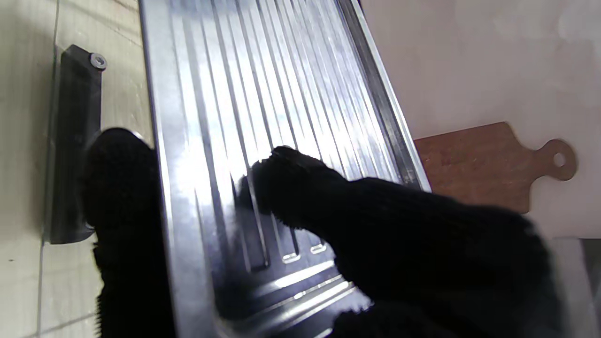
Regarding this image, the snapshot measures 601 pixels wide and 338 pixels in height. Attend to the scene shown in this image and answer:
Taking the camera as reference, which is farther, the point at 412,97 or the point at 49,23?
the point at 412,97

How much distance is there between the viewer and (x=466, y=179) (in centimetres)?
42.5

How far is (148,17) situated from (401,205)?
0.112 meters

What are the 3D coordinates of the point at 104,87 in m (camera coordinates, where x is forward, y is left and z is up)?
(0.190, 0.139, 0.060)

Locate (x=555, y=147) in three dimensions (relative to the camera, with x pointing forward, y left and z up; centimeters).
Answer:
(39.3, -41.3, 3.3)

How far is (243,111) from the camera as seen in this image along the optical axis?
120 millimetres

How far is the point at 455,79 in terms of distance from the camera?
1.504 feet

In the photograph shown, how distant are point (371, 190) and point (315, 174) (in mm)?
21

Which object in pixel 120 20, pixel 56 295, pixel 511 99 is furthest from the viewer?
pixel 511 99

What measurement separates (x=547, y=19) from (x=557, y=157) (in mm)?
217

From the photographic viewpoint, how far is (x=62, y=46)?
0.554 ft

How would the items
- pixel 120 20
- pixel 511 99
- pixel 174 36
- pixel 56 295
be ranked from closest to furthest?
1. pixel 174 36
2. pixel 56 295
3. pixel 120 20
4. pixel 511 99

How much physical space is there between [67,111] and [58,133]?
0.015 meters

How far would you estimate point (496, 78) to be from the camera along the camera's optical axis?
43.1 centimetres

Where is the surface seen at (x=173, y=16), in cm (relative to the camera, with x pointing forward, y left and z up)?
(10.9, 5.0, 6.5)

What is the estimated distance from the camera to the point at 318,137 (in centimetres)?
14.6

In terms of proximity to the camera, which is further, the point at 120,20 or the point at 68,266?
the point at 120,20

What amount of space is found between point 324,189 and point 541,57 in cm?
54.0

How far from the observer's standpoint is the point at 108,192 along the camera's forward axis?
71 mm

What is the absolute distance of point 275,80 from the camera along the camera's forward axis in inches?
5.59

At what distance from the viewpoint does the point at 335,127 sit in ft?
0.523

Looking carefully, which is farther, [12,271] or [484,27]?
[484,27]

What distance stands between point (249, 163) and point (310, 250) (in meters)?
0.048
